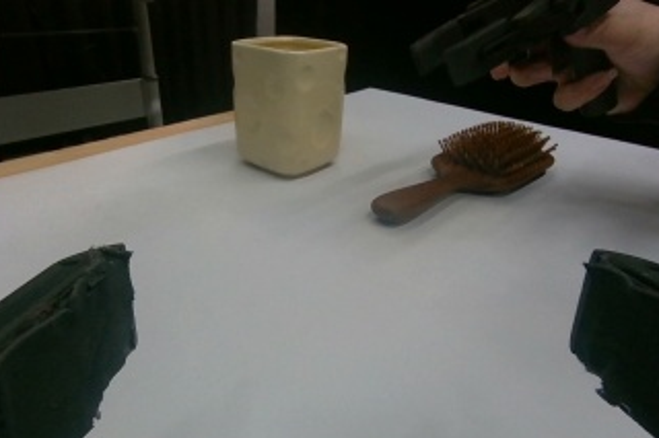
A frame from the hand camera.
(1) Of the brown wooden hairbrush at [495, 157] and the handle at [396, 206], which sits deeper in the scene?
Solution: The brown wooden hairbrush is the farther one.
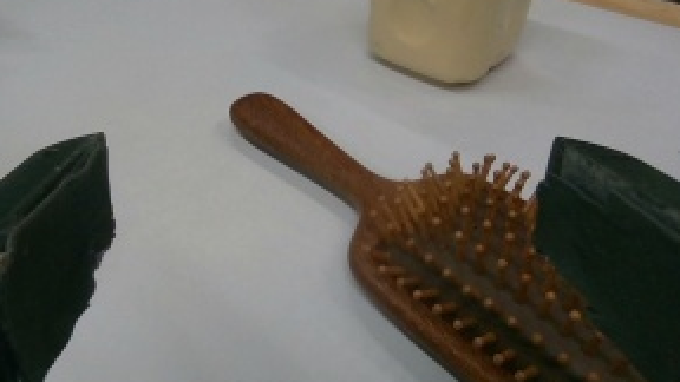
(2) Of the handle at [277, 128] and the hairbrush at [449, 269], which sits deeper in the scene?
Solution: The handle is the farther one.
